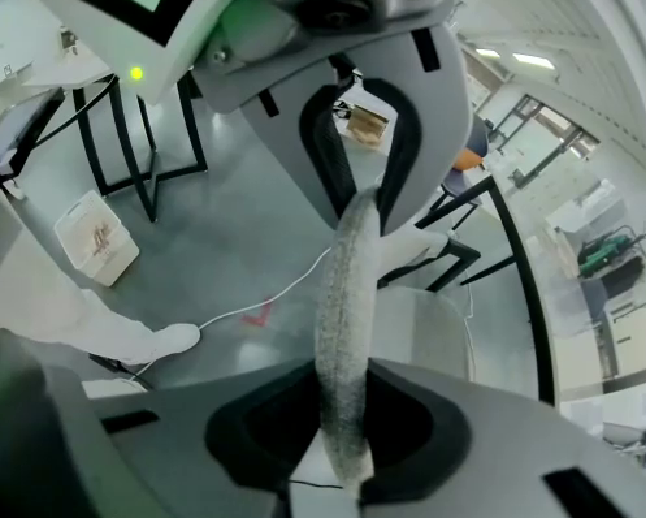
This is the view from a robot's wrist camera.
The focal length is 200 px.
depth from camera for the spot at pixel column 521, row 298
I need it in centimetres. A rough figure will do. The camera is 136 centimetres from the spot at pixel column 521, row 298.
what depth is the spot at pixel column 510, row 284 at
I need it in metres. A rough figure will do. Roughly 1.39 metres from the viewpoint.
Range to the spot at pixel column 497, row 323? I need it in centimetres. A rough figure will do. The depth is 113 centimetres.
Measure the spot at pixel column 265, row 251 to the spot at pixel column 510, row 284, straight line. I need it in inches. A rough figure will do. Roughly 84 inches.
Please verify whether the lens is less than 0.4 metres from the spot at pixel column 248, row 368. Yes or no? No.
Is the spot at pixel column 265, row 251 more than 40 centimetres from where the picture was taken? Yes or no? Yes.
